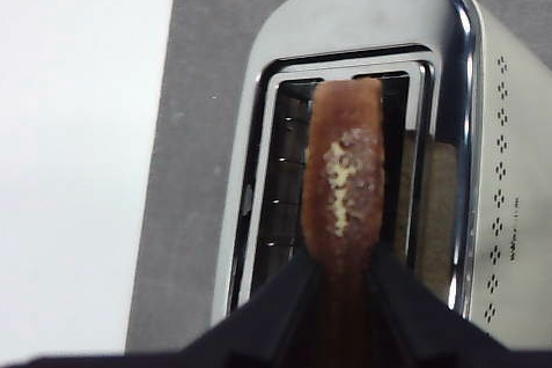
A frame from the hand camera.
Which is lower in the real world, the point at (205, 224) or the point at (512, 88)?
The point at (205, 224)
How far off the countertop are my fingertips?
About 0.287 meters
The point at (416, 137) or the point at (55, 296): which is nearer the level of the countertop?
The point at (55, 296)
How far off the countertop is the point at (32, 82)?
About 0.154 meters
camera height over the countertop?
About 0.397 meters
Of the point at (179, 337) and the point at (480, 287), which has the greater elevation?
The point at (480, 287)
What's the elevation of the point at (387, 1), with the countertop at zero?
About 0.180 meters
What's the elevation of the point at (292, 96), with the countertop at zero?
About 0.166 meters
